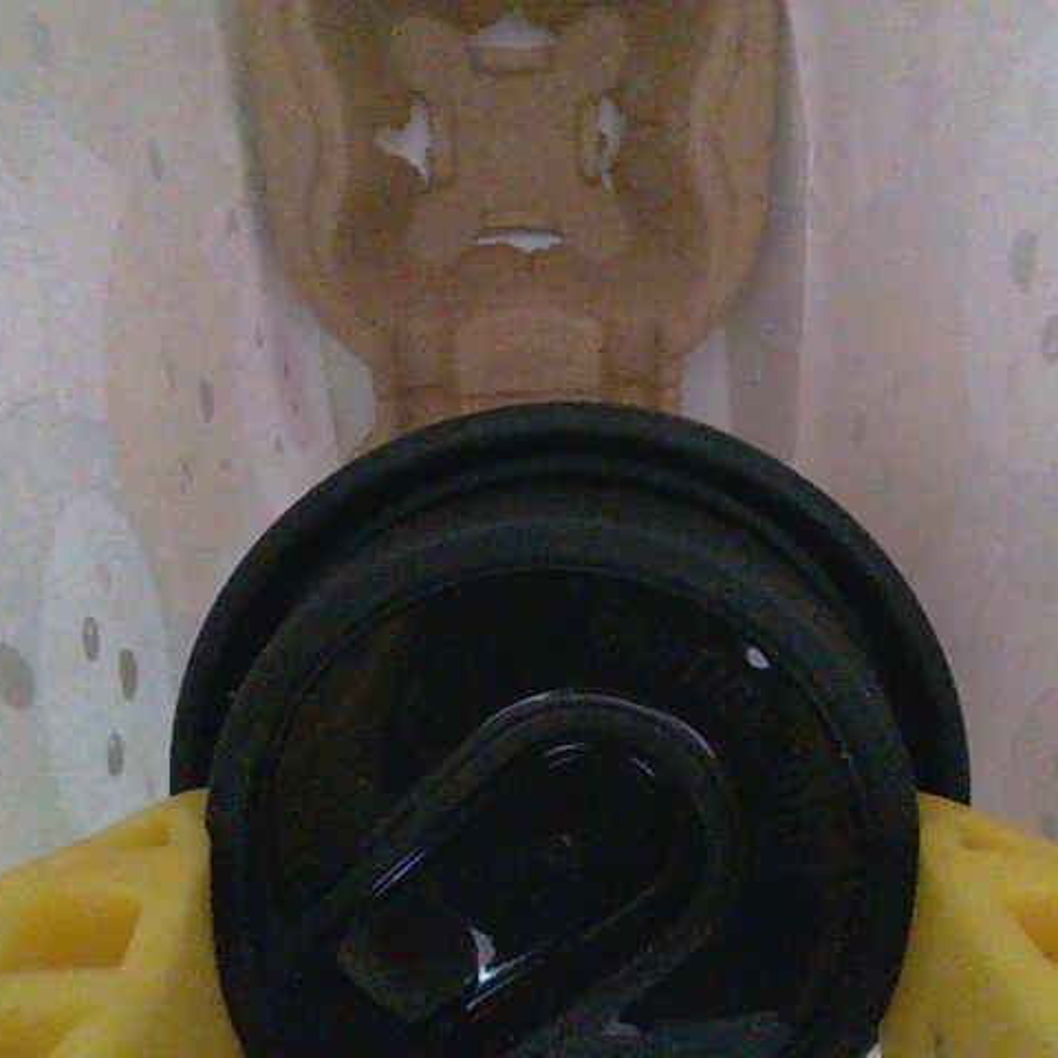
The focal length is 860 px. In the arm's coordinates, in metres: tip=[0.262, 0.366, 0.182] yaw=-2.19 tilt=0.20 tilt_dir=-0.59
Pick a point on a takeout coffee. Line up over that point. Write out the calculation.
Takeout coffee: at (567, 772)
Going straight down, the gripper lands at: (578, 845)
Gap right in the picture ~ -0.001 m
Gap up in the picture ~ 0.015 m
Picture right, in the arm's axes = (cos(yaw), sin(yaw)) = (cos(-2.19), sin(-2.19)) = (-0.580, -0.814)
Picture up, in the arm's axes = (-sin(yaw), cos(yaw)) = (0.814, -0.580)
Move = gap right * picture right + gap up * picture up = -0.001 * (-0.580, -0.814) + 0.015 * (0.814, -0.580) = (0.013, -0.008) m
Goal = tip + move = (0.262, 0.366) + (0.013, -0.008) = (0.275, 0.358) m
Length of the move = sqrt(0.013**2 + (-0.008)**2) = 0.015 m
Lined up to begin with (within 0.02 m)? 0.015 < 0.02, so yes
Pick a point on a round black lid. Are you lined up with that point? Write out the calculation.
Round black lid: at (567, 640)
Going straight down, the gripper lands at: (578, 845)
Gap right in the picture ~ -0.001 m
Gap up in the picture ~ 0.027 m
Picture right, in the arm's axes = (cos(yaw), sin(yaw)) = (cos(-2.19), sin(-2.19)) = (-0.580, -0.814)
Picture up, in the arm's axes = (-sin(yaw), cos(yaw)) = (0.814, -0.580)
Move = gap right * picture right + gap up * picture up = -0.001 * (-0.580, -0.814) + 0.027 * (0.814, -0.580) = (0.023, -0.015) m
Goal = tip + move = (0.262, 0.366) + (0.023, -0.015) = (0.285, 0.351) m
Length of the move = sqrt(0.023**2 + (-0.015)**2) = 0.027 m
Lined up (within 0.02 m)? 0.027 >= 0.02, so no
